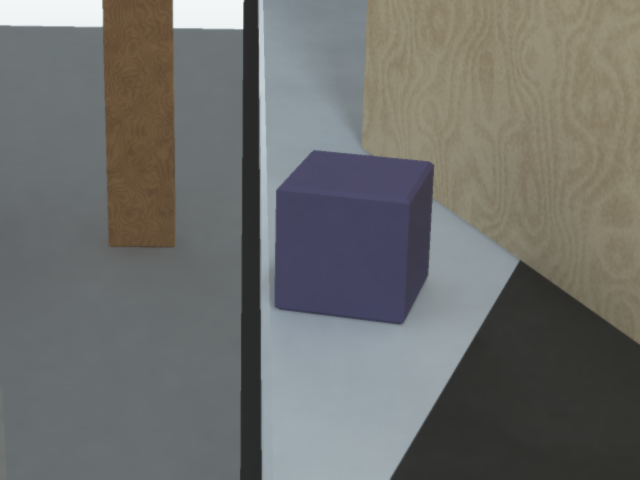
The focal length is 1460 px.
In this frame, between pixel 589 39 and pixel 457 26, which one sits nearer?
pixel 589 39

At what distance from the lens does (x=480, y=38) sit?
17.52 inches

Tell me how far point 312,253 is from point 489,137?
8.7cm

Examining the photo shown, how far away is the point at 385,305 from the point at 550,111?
0.075 metres

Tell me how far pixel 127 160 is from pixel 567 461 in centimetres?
260.6

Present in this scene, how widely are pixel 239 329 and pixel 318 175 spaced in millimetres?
2197

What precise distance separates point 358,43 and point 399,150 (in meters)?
0.209

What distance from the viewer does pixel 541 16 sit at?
409 mm

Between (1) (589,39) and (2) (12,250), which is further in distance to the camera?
(2) (12,250)

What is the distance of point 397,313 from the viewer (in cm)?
38.7

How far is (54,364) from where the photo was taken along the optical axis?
2.425 metres

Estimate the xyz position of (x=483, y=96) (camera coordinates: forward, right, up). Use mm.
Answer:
(447, 50, 44)

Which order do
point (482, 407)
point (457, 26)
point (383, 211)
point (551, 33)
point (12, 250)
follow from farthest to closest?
1. point (12, 250)
2. point (457, 26)
3. point (551, 33)
4. point (383, 211)
5. point (482, 407)

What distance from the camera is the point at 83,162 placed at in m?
3.474

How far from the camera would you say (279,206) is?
386 millimetres

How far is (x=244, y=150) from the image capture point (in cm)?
100.1

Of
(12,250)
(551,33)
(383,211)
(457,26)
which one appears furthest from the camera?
(12,250)

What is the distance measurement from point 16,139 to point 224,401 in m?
1.542

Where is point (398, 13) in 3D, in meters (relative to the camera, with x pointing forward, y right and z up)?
(0.499, 0.027, 0.077)

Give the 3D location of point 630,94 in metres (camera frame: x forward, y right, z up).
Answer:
(0.372, 0.079, 0.037)

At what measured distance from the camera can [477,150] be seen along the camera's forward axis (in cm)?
45.5

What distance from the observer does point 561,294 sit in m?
0.411
